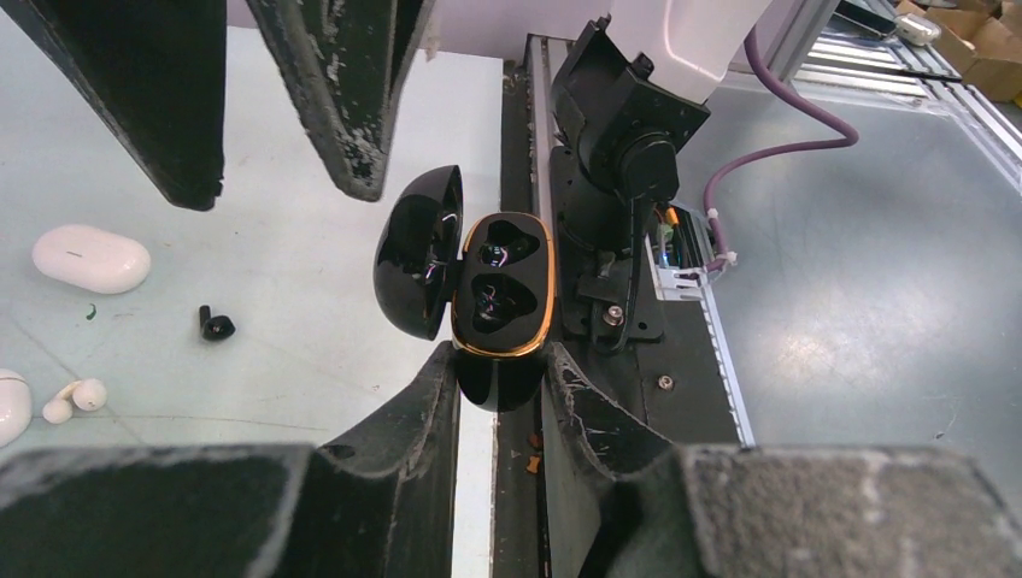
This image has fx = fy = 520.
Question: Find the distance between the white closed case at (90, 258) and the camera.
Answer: 31.4 centimeters

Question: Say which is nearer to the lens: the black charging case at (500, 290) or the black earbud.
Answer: The black charging case

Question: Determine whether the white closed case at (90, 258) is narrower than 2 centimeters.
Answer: No

